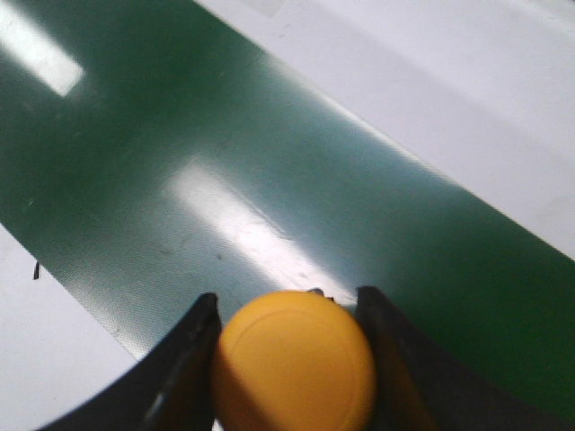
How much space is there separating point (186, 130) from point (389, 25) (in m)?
0.16

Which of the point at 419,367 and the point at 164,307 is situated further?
the point at 164,307

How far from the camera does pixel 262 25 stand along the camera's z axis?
12.10 inches

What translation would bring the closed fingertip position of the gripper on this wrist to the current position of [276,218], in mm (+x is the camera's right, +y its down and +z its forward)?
(-7, -26, 85)

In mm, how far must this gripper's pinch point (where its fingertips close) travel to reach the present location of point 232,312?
83

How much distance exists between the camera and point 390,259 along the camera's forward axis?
0.19 metres

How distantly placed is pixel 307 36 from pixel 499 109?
0.13 m

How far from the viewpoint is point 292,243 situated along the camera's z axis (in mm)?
198

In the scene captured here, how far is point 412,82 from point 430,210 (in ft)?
0.40

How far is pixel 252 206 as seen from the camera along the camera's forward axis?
20.4 centimetres

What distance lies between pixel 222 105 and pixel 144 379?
0.16 m

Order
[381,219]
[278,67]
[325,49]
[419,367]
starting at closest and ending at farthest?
1. [419,367]
2. [381,219]
3. [278,67]
4. [325,49]

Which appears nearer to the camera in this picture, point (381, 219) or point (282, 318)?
point (282, 318)

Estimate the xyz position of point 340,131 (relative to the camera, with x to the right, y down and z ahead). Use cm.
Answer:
(2.6, -3.4, 20.5)

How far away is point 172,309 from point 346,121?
116mm

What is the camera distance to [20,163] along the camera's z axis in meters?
0.23

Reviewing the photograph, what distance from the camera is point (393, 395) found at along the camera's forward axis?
8.3 centimetres

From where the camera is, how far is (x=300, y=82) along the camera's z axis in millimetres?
214

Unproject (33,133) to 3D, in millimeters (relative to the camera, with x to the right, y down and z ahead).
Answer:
(-131, -37, 233)

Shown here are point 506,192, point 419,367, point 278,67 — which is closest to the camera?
point 419,367

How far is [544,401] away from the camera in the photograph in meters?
0.17

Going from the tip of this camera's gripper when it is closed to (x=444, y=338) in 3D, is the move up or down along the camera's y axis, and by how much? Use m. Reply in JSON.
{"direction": "down", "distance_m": 0.022}

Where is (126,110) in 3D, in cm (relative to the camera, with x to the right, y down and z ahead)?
(-8.1, -4.8, 22.6)

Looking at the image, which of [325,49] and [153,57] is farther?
[325,49]

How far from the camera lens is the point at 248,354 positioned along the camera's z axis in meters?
0.09

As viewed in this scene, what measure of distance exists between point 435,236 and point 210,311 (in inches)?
4.71

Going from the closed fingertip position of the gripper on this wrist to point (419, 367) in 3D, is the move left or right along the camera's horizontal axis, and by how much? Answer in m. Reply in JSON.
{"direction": "right", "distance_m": 0.020}
